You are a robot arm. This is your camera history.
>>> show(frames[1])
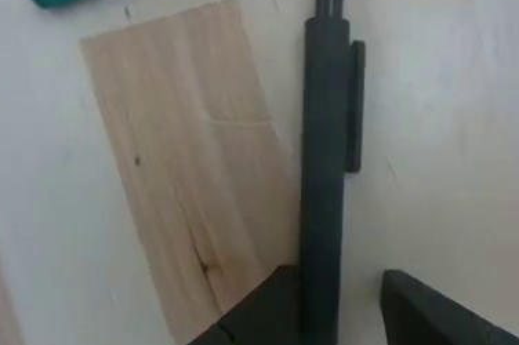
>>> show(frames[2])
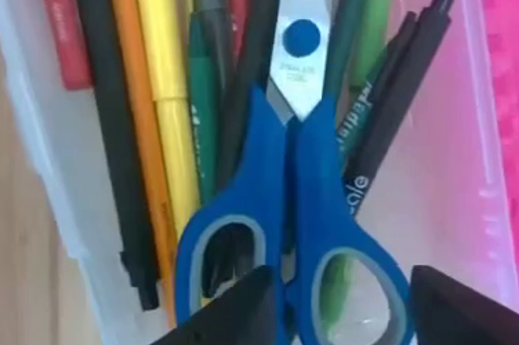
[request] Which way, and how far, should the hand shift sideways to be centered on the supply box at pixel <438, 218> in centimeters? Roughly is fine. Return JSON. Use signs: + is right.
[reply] {"right_cm": 4}
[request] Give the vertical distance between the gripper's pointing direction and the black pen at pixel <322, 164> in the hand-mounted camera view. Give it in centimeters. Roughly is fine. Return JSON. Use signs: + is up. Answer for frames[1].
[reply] {"up_cm": 3}
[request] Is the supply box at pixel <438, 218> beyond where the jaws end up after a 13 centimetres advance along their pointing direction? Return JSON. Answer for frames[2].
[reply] {"answer": false}
